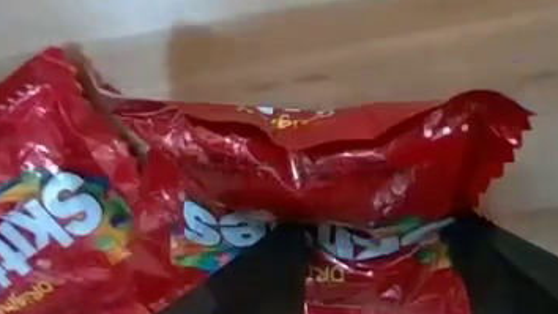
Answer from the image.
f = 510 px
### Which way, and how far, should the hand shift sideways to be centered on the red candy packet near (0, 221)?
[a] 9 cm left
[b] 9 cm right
a

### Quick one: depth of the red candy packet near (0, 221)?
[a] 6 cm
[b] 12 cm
b

